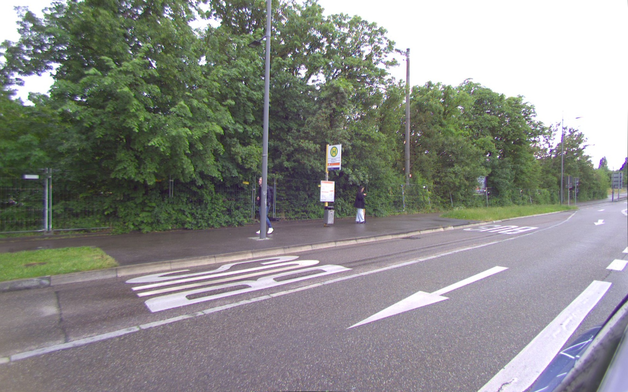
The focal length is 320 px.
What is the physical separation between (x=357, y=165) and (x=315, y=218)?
4.09m

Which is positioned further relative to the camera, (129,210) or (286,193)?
(286,193)

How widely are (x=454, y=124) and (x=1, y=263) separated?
3169cm

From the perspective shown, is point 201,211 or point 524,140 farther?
point 524,140

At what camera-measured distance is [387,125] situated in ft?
72.4

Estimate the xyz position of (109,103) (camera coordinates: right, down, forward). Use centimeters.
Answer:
(-550, -234, 890)

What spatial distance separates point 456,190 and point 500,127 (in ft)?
42.3

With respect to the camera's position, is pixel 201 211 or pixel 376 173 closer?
pixel 201 211

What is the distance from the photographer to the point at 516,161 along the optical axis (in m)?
34.1

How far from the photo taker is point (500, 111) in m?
37.7

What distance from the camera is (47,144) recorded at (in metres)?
10.9

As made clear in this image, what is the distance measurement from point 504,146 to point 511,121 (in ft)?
8.49

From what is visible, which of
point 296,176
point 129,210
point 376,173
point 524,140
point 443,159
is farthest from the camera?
point 524,140

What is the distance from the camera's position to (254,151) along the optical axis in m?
13.3

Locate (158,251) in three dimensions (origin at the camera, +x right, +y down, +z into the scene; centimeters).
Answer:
(-358, 135, 766)

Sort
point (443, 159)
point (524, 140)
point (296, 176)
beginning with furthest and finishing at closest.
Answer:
point (524, 140)
point (443, 159)
point (296, 176)

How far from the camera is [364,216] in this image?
18703mm

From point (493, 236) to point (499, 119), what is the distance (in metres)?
27.9

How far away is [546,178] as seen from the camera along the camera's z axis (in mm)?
46663

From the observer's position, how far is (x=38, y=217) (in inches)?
395

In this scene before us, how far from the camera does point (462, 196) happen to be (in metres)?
26.3

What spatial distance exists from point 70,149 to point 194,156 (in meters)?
3.39

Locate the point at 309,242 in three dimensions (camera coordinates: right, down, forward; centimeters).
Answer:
(-2, 141, 946)
